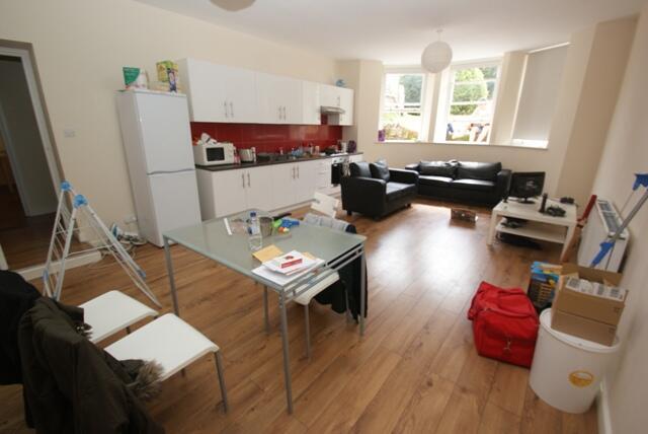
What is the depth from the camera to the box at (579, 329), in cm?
151.3
